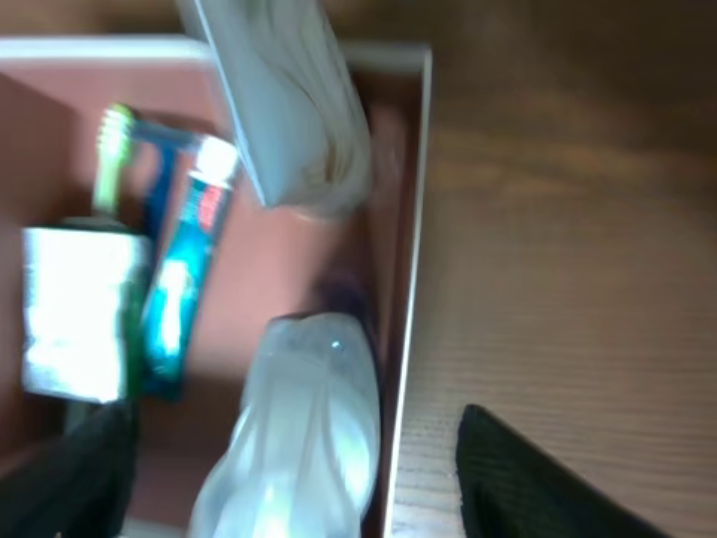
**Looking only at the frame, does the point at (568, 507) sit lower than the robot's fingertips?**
yes

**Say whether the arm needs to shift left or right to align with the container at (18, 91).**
left

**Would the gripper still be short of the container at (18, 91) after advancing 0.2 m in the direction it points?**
no

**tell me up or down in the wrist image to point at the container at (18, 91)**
up

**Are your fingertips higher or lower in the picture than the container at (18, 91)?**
lower

